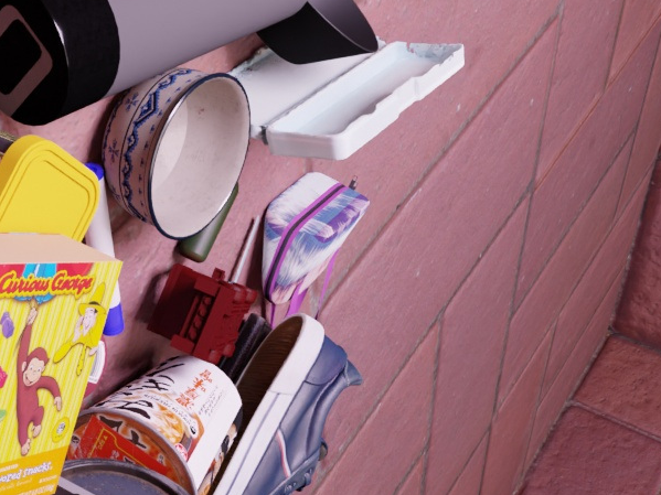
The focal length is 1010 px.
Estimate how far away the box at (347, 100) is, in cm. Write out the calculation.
Opposite edges: (229, 74), (464, 62)
Physical span across the view ≈ 18.0 cm
Span in the image = √((464 - 229)² + (74 - 62)²) = 235 px
Depth = focal length × physical span / span in the image = 1010 × 18.0 / 235 = 77.4 cm
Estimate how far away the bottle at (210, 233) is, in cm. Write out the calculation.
Opposite edges: (238, 188), (176, 253)
Physical span across the view ≈ 7.2 cm
Span in the image = √((238 - 176)² + (253 - 188)²) = 90 px
Depth = focal length × physical span / span in the image = 1010 × 7.2 / 90 = 80.8 cm
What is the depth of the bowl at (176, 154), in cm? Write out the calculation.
Opposite edges: (176, 68), (176, 240)
Physical span across the view ≈ 11.7 cm
Span in the image = 240 - 68 = 172 px
Depth = focal length × physical span / span in the image = 1010 × 11.7 / 172 = 68.7 cm
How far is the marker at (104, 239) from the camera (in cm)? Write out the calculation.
Opposite edges: (88, 162), (113, 337)
Physical span across the view ≈ 12.3 cm
Span in the image = √((113 - 88)² + (337 - 162)²) = 177 px
Depth = focal length × physical span / span in the image = 1010 × 12.3 / 177 = 70.2 cm
